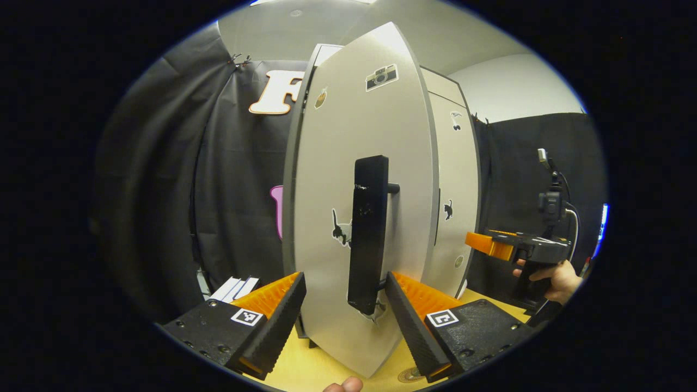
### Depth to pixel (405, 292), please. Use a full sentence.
Measured from the camera, pixel (405, 292) is 0.103 metres away.

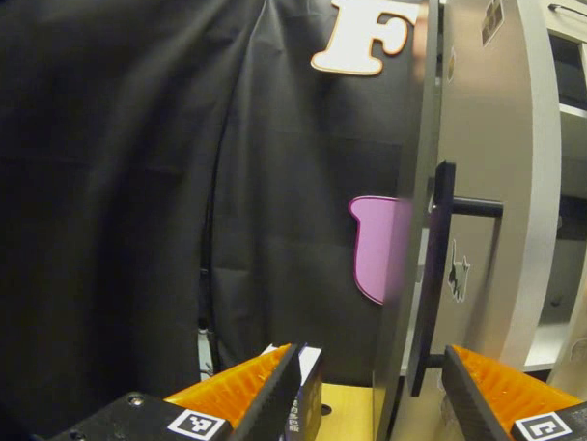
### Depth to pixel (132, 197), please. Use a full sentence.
Measured from the camera, pixel (132, 197) is 0.500 metres away.

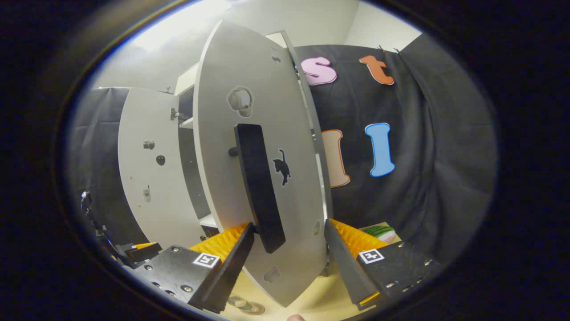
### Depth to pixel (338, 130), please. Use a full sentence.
Measured from the camera, pixel (338, 130) is 0.651 metres away.

